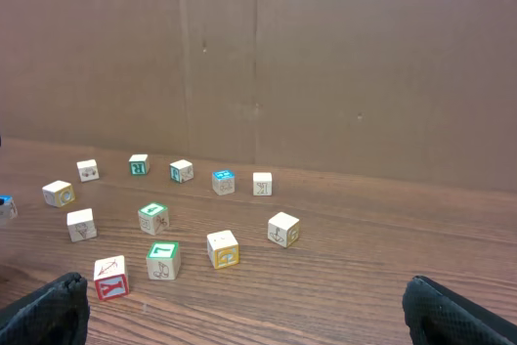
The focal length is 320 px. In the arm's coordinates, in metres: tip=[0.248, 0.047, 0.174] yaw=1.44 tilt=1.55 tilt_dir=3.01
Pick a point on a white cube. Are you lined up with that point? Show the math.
White cube: at (282, 231)
Spot straight below the gripper: below the image
Gap right in the image ≈ 0.036 m
Gap up in the image ≈ 0.260 m
Image right, in the arm's axes = (cos(yaw), sin(yaw)) = (cos(1.44), sin(1.44)) = (0.130, 0.991)
Image up, in the arm's axes = (-sin(yaw), cos(yaw)) = (-0.991, 0.130)
Move = gap right × image right + gap up × image up = 0.036 × (0.130, 0.991) + 0.260 × (-0.991, 0.130) = (-0.253, 0.069) m
New position = tip + move = (0.248, 0.047) + (-0.253, 0.069) = (-0.005, 0.116) m
Distance to move = √((-0.253)² + 0.069²) = 0.262 m
Lined up (within 0.02 m)? 0.262 ≥ 0.02, so no
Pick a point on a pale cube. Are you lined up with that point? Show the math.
Pale cube: at (163, 255)
Spot straight below the gripper: below the image
Gap right in the image ≈ -0.098 m
Gap up in the image ≈ 0.201 m
Image right, in the arm's axes = (cos(yaw), sin(yaw)) = (cos(1.44), sin(1.44)) = (0.130, 0.991)
Image up, in the arm's axes = (-sin(yaw), cos(yaw)) = (-0.991, 0.130)
Move = gap right × image right + gap up × image up = -0.098 × (0.130, 0.991) + 0.201 × (-0.991, 0.130) = (-0.212, -0.071) m
New position = tip + move = (0.248, 0.047) + (-0.212, -0.071) = (0.036, -0.024) m
Distance to move = √((-0.212)² + (-0.071)²) = 0.224 m
Lined up (within 0.02 m)? 0.224 ≥ 0.02, so no
